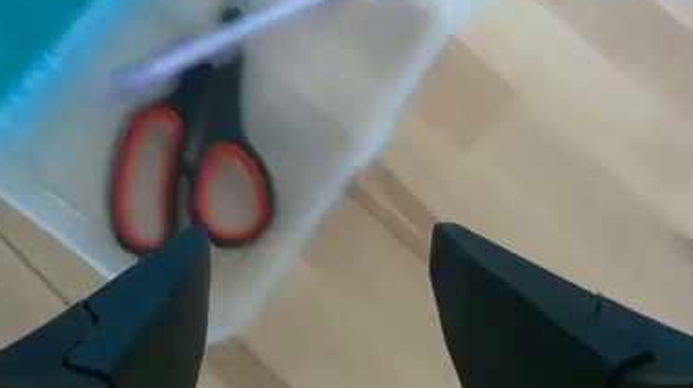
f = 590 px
In the wrist view, how should the gripper be shifted to sit in line with the lilac pen? -> Left by 4.4 cm, up by 0.7 cm.
The red-handled scissors sideways from the fingers: how far? -> Left by 4.5 cm.
How far forward along the tool axis does the lilac pen sit relative to the gripper's fingertips? -> 17.4 cm.
Distance the end effector must still advance to draw even with the red-handled scissors? -> 15.4 cm.
